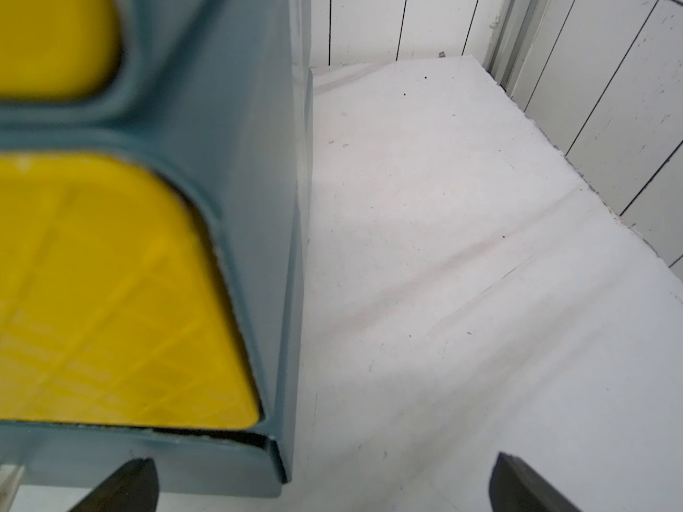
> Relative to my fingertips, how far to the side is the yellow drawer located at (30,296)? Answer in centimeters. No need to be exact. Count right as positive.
-4
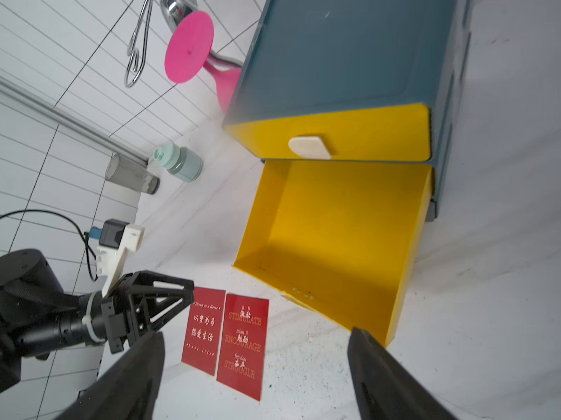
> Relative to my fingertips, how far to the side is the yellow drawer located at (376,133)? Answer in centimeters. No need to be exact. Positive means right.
9
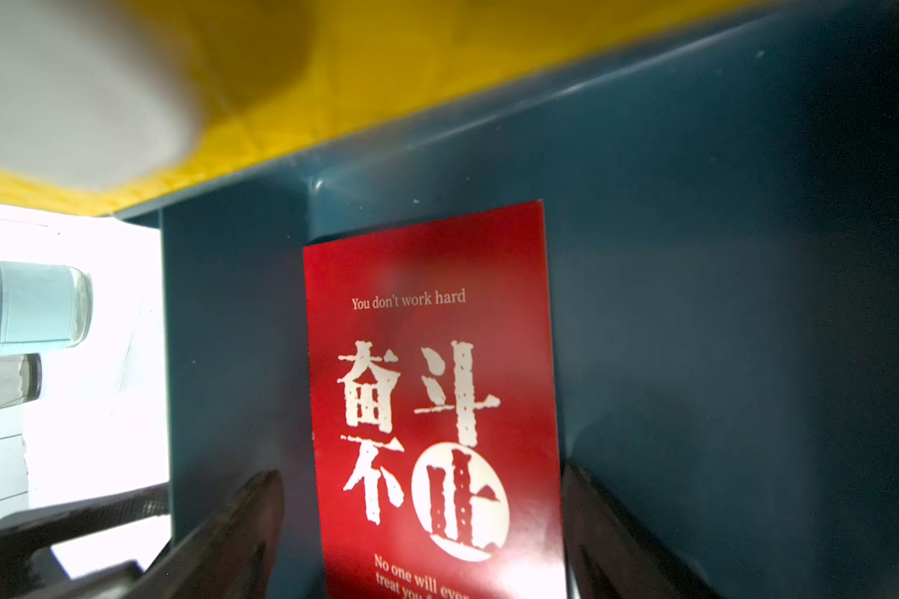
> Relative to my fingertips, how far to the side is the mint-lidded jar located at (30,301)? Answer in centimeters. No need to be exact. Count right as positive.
-35
